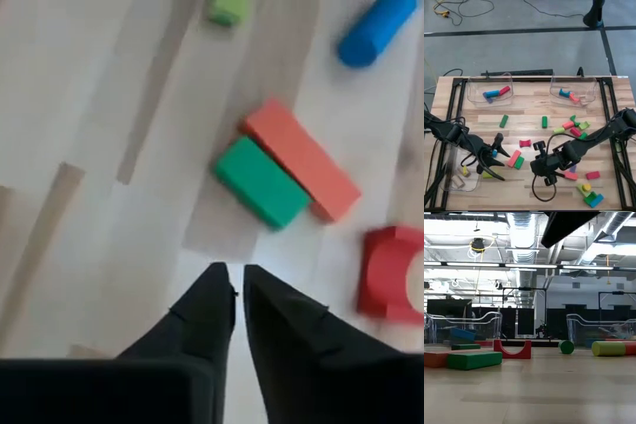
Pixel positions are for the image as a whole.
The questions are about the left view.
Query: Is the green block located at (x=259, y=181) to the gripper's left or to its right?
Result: right
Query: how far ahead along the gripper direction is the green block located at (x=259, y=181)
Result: 13.9 cm
